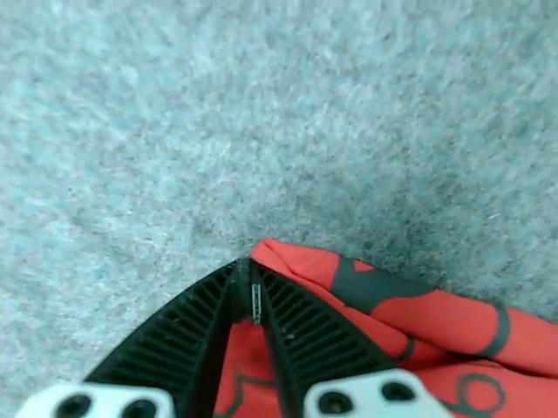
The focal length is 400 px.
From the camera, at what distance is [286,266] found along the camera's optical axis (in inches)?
4.80

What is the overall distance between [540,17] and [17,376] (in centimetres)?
20.0

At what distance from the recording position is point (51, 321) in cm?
13.5

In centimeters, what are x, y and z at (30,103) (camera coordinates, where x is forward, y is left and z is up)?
(10.8, 6.5, 2.7)

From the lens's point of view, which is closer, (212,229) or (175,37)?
(175,37)

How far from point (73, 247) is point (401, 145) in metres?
0.104

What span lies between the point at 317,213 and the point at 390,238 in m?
0.025

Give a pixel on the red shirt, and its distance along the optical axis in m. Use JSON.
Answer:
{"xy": [410, 314], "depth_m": 0.120}

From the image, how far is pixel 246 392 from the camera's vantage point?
13.0cm

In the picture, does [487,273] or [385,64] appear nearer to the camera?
[385,64]

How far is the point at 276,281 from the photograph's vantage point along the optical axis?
0.376 feet

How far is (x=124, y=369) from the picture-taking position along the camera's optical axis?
84 millimetres

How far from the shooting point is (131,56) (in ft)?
0.343

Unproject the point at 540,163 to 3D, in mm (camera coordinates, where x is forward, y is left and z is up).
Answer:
(117, -80, 12)

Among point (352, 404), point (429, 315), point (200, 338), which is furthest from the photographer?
point (429, 315)

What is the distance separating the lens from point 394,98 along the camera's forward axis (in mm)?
110

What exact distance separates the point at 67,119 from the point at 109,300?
5.9cm

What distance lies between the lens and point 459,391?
11.7 cm
